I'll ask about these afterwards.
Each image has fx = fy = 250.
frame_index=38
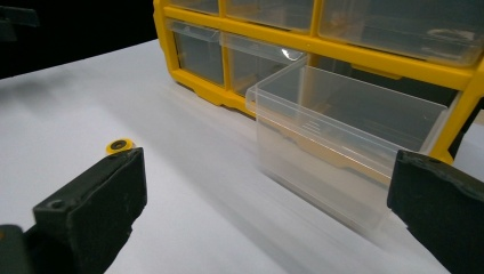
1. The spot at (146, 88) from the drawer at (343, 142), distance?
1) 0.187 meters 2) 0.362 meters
2)
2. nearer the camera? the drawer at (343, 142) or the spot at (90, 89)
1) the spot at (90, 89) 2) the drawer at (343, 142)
2)
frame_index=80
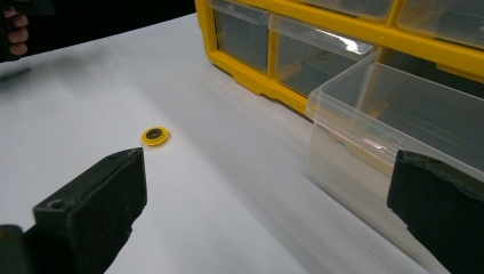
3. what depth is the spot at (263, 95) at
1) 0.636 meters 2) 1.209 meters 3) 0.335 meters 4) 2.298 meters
3)
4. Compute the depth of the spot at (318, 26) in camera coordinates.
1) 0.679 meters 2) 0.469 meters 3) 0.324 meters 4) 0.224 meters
4)
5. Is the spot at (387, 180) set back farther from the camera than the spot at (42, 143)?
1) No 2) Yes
1)
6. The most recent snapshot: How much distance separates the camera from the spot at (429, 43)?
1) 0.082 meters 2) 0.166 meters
2)
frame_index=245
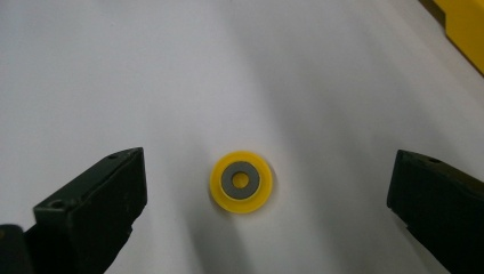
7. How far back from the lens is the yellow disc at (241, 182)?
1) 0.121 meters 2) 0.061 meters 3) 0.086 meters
1)
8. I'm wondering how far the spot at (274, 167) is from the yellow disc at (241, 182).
0.018 meters
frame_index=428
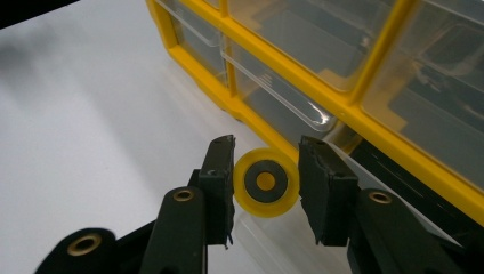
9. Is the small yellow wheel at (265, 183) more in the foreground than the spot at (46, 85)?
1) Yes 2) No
1)
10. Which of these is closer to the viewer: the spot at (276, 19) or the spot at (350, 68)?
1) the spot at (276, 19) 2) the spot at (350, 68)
2)
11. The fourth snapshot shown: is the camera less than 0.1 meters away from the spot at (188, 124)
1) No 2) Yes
1)
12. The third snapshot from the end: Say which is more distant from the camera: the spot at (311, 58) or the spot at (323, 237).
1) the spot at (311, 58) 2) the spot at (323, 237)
1)
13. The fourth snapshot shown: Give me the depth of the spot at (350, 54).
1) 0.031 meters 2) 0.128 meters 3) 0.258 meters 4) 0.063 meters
2)
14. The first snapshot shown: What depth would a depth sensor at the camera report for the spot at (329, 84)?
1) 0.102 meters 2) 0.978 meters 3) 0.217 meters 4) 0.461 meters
3)
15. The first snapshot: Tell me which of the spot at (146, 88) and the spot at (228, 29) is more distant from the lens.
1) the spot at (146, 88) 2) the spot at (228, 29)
1)
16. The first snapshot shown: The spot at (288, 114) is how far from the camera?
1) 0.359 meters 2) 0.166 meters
2)
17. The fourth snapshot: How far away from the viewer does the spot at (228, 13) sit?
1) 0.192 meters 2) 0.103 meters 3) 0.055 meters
1)
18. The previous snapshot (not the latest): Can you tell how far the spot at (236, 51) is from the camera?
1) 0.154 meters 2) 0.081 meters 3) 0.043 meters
1)
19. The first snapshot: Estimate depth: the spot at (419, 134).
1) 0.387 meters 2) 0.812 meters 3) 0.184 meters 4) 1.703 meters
3)
